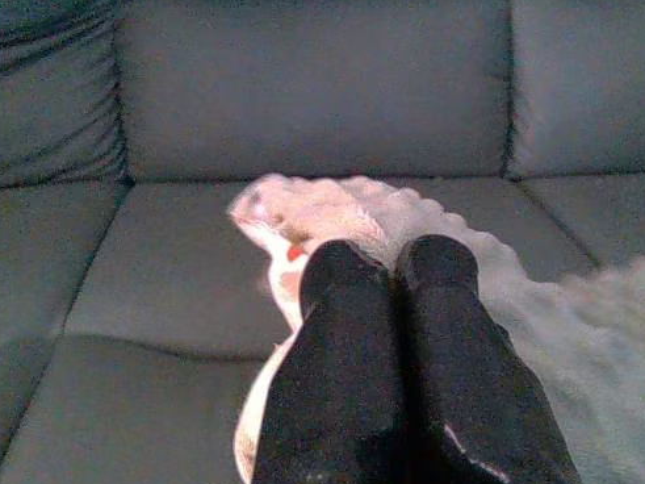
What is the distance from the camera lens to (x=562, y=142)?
763 mm

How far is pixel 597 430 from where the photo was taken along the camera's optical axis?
0.287ft

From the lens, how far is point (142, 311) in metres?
0.521

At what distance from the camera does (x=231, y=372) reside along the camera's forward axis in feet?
1.504

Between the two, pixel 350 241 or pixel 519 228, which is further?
pixel 519 228

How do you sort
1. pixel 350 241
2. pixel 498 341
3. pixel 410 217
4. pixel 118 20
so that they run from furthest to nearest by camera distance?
pixel 118 20
pixel 410 217
pixel 350 241
pixel 498 341

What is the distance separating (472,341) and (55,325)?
51.9 cm

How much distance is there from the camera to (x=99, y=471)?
1.244 ft

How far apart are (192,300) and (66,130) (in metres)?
0.334

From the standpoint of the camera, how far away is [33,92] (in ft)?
2.257

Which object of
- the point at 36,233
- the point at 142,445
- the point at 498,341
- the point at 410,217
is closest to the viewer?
the point at 498,341

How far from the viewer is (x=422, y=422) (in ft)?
0.198

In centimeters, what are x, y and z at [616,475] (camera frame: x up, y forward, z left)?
(-3.7, 8.2, -4.6)

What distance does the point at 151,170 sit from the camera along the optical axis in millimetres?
740

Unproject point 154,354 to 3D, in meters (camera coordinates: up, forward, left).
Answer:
(-0.098, 0.476, 0.147)

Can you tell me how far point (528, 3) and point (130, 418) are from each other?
28.87 inches

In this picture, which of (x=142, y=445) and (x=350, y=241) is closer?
(x=350, y=241)

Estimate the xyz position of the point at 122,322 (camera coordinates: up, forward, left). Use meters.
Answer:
(-0.076, 0.510, 0.186)

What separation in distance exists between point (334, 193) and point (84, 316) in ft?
1.486

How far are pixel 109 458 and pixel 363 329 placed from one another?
383mm

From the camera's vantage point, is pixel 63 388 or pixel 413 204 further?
pixel 63 388

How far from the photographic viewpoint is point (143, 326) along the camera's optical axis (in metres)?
0.505

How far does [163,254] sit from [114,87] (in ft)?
0.917
